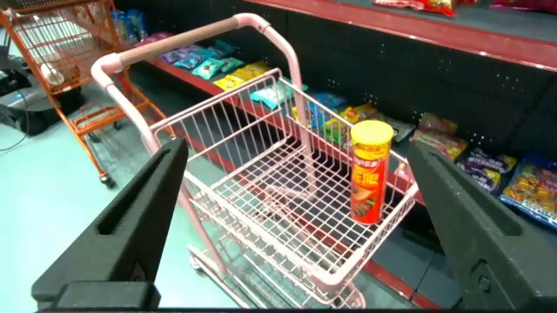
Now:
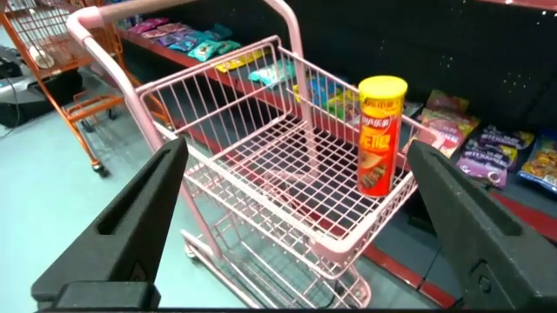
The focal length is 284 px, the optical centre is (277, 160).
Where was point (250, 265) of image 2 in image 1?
[251, 276]
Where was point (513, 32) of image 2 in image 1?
[496, 65]
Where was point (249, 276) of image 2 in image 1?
[250, 287]
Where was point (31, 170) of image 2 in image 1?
[40, 181]
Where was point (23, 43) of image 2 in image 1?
[34, 60]
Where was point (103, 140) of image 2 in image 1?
[108, 151]
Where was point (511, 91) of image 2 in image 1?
[496, 117]
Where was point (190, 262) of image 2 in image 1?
[195, 272]
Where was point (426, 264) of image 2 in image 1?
[418, 276]
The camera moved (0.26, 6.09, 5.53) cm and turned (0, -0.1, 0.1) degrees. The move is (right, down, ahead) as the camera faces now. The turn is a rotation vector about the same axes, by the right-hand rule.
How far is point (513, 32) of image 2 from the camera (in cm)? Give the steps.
Match in image 1: (496, 65)
Lens distortion: small
Without the rotation = (496, 65) rotated by (0, 0.1, -0.1) degrees = (497, 64)
Parallax in y = 64 − 32 = 32 px
Pixels from centre = 64 − 160 = -96 px
Depth = (focal length × move down − pixels from centre × move ahead) ÷ parallax = (284 × 6.09 − (-96) × 5.53) ÷ 32 = (1729.56 − (-530.88)) ÷ 32 = 2260.44 ÷ 32 = 70.6 cm
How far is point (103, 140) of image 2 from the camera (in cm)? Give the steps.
Match in image 1: (108, 151)
Lens distortion: small
Without the rotation = (108, 151) rotated by (0, 0.1, -0.1) degrees = (109, 151)
Parallax in y = 151 − 140 = 11 px
Pixels from centre = 151 − 160 = -9 px
Depth = (focal length × move down − pixels from centre × move ahead) ÷ parallax = (284 × 6.09 − (-9) × 5.53) ÷ 11 = (1729.56 − (-49.77)) ÷ 11 = 1779.33 ÷ 11 = 161.8 cm
